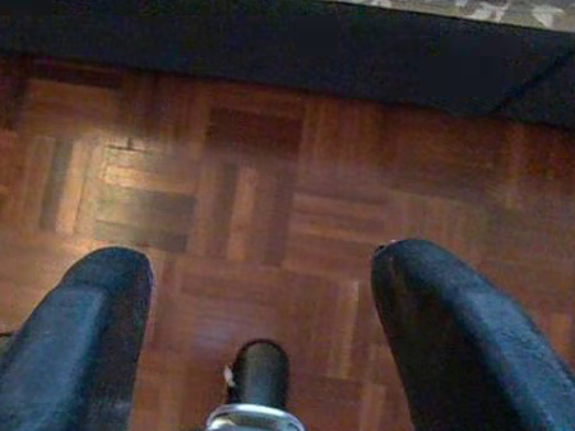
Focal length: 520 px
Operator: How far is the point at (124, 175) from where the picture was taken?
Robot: 26.2 inches
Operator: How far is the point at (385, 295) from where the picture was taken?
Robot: 3.9 inches
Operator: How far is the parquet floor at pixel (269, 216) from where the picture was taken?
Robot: 26.7 inches
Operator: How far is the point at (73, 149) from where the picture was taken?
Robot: 26.0 inches
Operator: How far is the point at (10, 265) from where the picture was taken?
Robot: 25.0 inches
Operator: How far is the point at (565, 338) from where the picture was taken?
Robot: 27.6 inches
